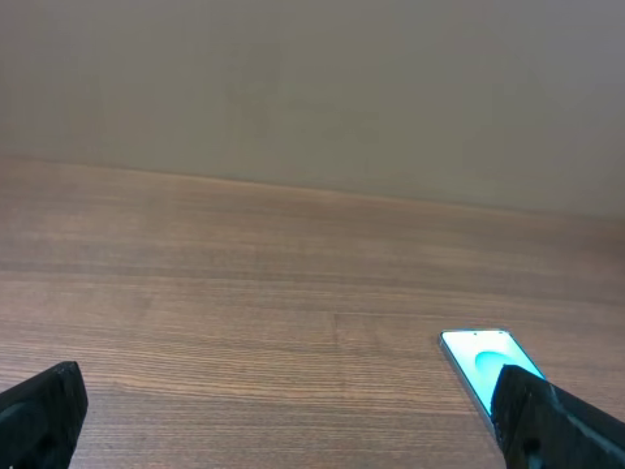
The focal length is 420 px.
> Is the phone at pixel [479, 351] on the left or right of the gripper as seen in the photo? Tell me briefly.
Right!
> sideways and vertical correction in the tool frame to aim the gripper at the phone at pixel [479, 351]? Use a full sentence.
Move the gripper 15.7 centimetres to the right and 17.4 centimetres down.
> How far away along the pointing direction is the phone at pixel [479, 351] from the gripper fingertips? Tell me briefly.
The phone at pixel [479, 351]: 20.8 centimetres.
